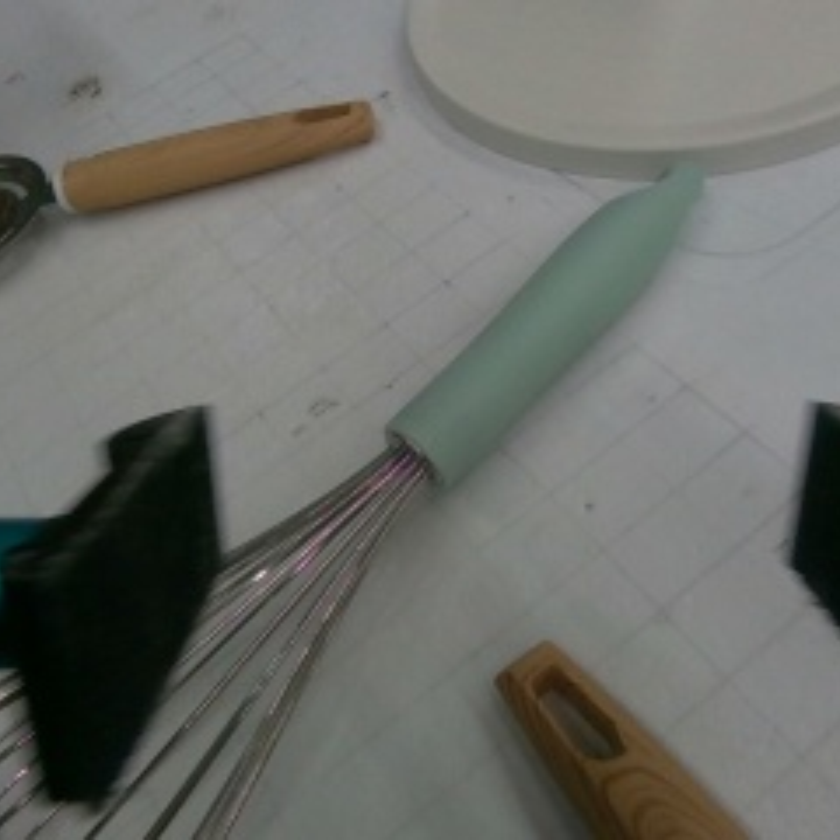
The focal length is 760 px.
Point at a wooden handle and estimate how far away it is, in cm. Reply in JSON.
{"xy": [187, 162], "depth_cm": 27.9}
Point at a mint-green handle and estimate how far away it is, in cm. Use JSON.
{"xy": [589, 281], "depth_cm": 20.3}
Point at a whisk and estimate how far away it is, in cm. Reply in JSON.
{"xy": [288, 579], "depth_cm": 19.1}
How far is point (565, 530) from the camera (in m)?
0.188
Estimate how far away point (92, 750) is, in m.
0.067
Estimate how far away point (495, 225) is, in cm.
24.9
